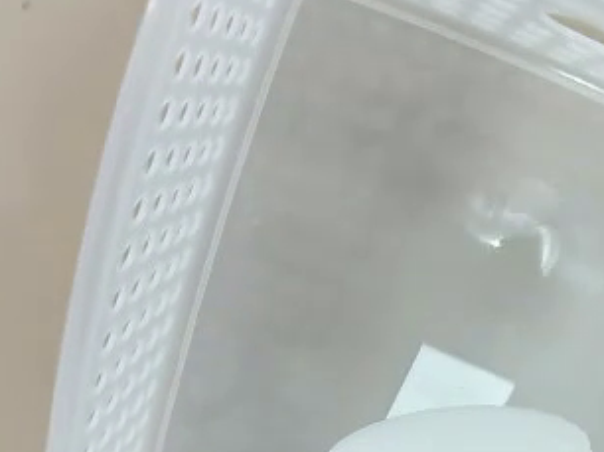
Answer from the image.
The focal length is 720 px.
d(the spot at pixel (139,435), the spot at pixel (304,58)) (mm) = 136
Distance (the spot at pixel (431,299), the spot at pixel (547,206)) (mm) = 47
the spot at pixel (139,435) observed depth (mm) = 236
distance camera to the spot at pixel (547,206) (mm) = 213
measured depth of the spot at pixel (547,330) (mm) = 220
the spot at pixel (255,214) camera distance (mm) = 228
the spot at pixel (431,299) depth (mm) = 224
